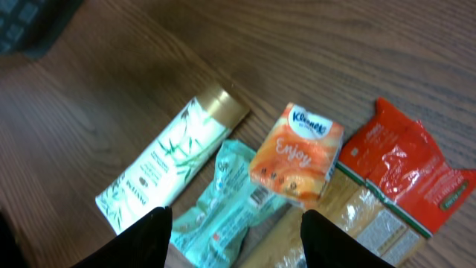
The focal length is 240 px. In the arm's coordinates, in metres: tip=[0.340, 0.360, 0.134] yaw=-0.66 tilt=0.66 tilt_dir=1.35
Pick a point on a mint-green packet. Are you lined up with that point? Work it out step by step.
Mint-green packet: at (236, 204)
Where the gripper would land if lowered vertically: (275, 197)
Offset right in the image ~ -0.037 m
Offset up in the image ~ -0.009 m
Image right, in the arm's axes = (cos(yaw), sin(yaw)) = (cos(-0.66), sin(-0.66)) = (0.790, -0.613)
Image up, in the arm's axes = (-sin(yaw), cos(yaw)) = (0.613, 0.790)
Move = offset right * image right + offset up * image up = -0.037 * (0.790, -0.613) + (-0.009) * (0.613, 0.790) = (-0.035, 0.016) m
Target = tip + move = (0.340, 0.360) + (-0.035, 0.016) = (0.305, 0.376) m
Distance to move = sqrt((-0.035)**2 + 0.016**2) = 0.038 m
Lined up (within 0.02 m)? 0.038 >= 0.02, so no
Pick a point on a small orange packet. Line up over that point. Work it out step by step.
Small orange packet: at (293, 163)
Where the gripper would land if lowered vertically: (275, 197)
Offset right in the image ~ 0.013 m
Offset up in the image ~ 0.026 m
Image right, in the arm's axes = (cos(yaw), sin(yaw)) = (cos(-0.66), sin(-0.66)) = (0.790, -0.613)
Image up, in the arm's axes = (-sin(yaw), cos(yaw)) = (0.613, 0.790)
Move = offset right * image right + offset up * image up = 0.013 * (0.790, -0.613) + 0.026 * (0.613, 0.790) = (0.026, 0.013) m
Target = tip + move = (0.340, 0.360) + (0.026, 0.013) = (0.366, 0.373) m
Distance to move = sqrt(0.026**2 + 0.013**2) = 0.029 m
Lined up before the move (within 0.02 m)? 0.029 >= 0.02, so no
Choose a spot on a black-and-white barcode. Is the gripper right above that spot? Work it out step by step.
Black-and-white barcode: at (260, 196)
Where the gripper would land if lowered vertically: (275, 197)
Offset right in the image ~ -0.017 m
Offset up in the image ~ -0.002 m
Image right, in the arm's axes = (cos(yaw), sin(yaw)) = (cos(-0.66), sin(-0.66)) = (0.790, -0.613)
Image up, in the arm's axes = (-sin(yaw), cos(yaw)) = (0.613, 0.790)
Move = offset right * image right + offset up * image up = -0.017 * (0.790, -0.613) + (-0.002) * (0.613, 0.790) = (-0.015, 0.009) m
Target = tip + move = (0.340, 0.360) + (-0.015, 0.009) = (0.325, 0.369) m
Distance to move = sqrt((-0.015)**2 + 0.009**2) = 0.017 m
Lined up (within 0.02 m)? 0.017 < 0.02, so yes
